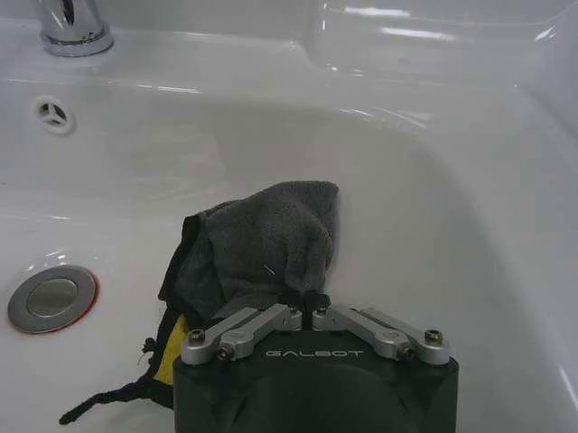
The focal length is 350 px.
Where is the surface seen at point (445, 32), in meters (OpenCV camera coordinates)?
(0.137, -0.157, 0.295)

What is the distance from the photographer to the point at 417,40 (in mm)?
296

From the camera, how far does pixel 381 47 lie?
0.294m

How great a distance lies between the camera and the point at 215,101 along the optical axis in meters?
0.254

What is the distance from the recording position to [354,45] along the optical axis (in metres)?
0.294

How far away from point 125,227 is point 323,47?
23.1 centimetres

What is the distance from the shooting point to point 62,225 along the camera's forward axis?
311 millimetres

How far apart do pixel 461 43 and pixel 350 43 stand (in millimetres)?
93

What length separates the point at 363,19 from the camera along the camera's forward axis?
0.292 m

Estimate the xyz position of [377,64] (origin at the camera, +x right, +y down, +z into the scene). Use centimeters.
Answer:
(7.8, -12.8, 29.1)

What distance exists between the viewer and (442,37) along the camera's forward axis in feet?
0.969

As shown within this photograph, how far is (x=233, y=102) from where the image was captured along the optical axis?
0.254 m
